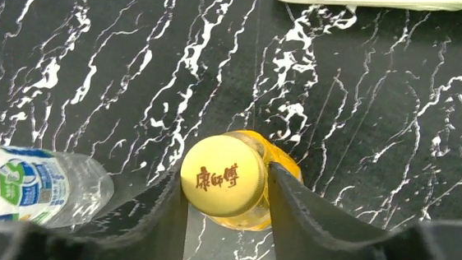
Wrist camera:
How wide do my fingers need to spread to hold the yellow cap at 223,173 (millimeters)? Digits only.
30
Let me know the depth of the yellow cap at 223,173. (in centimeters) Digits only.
11.3
